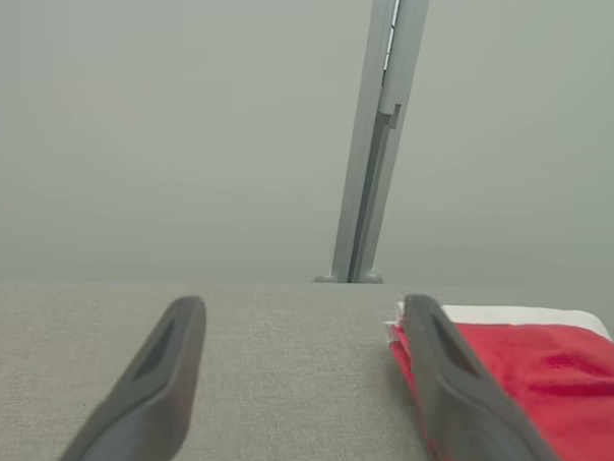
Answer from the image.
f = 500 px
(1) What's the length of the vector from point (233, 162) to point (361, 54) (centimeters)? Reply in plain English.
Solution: Around 22.2 cm, point to point.
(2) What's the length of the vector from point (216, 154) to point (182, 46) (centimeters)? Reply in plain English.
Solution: Around 14.0 cm, point to point.
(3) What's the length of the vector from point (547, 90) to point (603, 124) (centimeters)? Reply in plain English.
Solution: Around 11.6 cm, point to point.
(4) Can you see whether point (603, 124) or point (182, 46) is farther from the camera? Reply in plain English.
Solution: Point (603, 124) is farther.
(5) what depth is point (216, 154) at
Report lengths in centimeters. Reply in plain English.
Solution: 67.9 cm.
